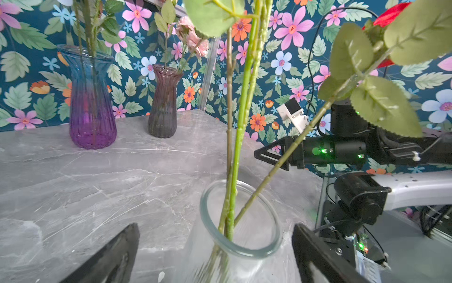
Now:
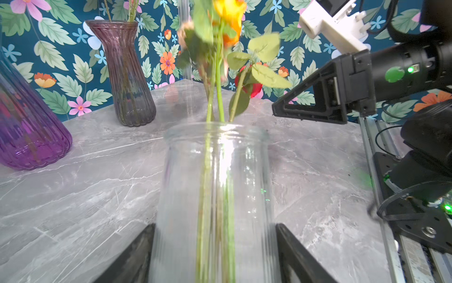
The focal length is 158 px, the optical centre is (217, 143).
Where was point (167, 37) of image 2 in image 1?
[194, 77]
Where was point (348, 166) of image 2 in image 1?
[304, 203]
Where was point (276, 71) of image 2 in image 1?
[270, 124]
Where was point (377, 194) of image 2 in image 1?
[317, 226]
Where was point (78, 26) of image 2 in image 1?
[138, 59]
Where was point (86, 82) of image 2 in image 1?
[129, 96]
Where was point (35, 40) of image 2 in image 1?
[110, 63]
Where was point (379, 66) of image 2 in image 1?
[309, 145]
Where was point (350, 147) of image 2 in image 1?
[310, 192]
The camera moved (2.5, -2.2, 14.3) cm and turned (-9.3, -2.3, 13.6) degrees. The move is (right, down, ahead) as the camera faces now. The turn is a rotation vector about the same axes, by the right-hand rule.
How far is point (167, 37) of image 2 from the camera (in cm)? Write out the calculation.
In image 1: (194, 77)
Lens distortion: small, but non-square pixels can throw off triangulation
Estimated depth ≈ 66.7 cm
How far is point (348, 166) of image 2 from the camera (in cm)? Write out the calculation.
In image 1: (304, 203)
Lens distortion: small
With the camera's turn undone = (304, 203) rotated by (9.3, 2.3, -13.6) degrees = (318, 154)
Parallax in x = 318 − 348 = -30 px
Pixels from centre = 318 − 217 = 101 px
Depth = (focal length × move right − pixels from centre × move ahead) ÷ parallax = (158 × 2.5 − 101 × 14.3) ÷ (-30) = (395 − 1444.3) ÷ (-30) = -1049.3 ÷ (-30) = 35.0 cm
